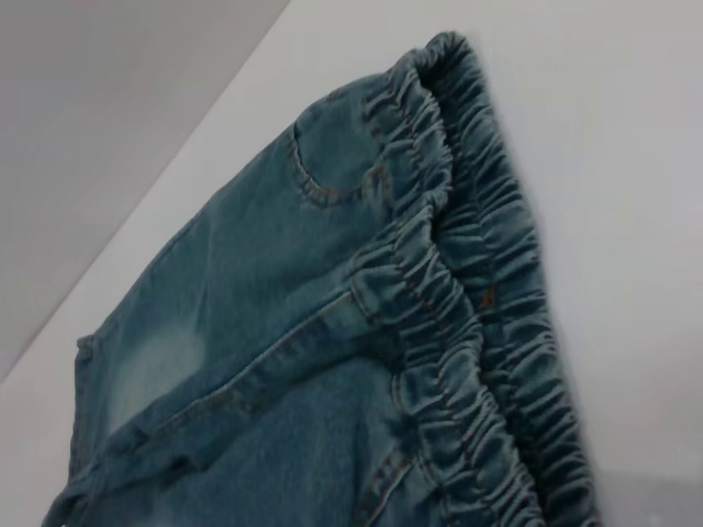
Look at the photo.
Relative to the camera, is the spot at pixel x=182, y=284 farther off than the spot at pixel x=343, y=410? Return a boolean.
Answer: true
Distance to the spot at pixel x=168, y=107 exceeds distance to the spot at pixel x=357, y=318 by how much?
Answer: around 0.249 m
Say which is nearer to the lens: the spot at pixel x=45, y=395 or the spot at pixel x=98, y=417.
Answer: the spot at pixel x=98, y=417
